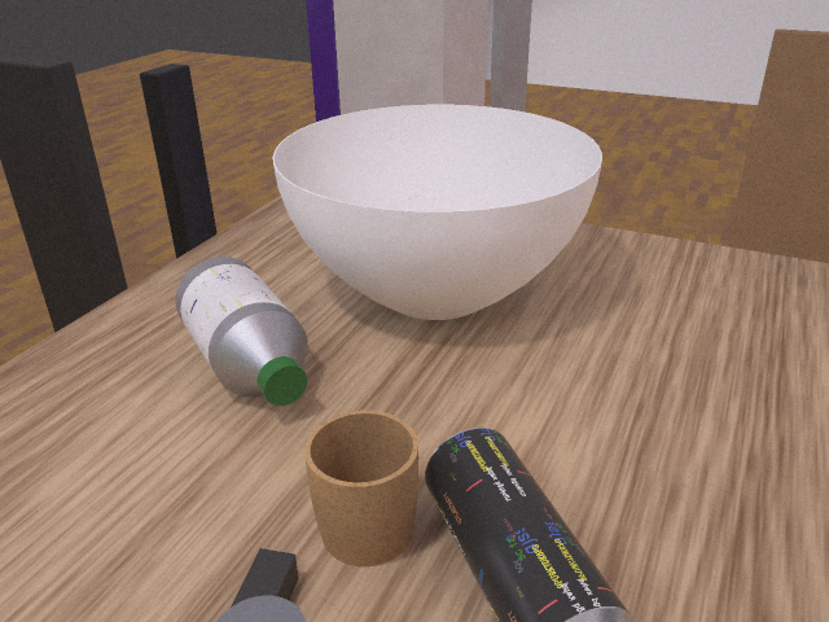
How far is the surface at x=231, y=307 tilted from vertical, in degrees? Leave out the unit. 70
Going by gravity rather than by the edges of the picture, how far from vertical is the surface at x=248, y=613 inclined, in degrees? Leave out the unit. 90
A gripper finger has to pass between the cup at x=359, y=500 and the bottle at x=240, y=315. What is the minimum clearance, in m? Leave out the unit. 0.078
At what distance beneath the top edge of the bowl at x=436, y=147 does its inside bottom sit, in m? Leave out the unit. 0.128
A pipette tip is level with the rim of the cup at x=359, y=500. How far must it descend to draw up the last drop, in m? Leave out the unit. 0.060
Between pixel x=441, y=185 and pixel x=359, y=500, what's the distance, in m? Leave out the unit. 0.411
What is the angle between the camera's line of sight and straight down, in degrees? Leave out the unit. 59
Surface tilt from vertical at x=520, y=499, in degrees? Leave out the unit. 84
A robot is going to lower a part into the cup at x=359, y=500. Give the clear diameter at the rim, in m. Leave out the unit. 0.054
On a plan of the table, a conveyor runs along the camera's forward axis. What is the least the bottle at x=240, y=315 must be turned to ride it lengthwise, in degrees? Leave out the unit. 30
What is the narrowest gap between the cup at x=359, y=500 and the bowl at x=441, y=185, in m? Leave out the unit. 0.128
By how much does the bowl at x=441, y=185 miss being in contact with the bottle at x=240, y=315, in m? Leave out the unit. 0.044
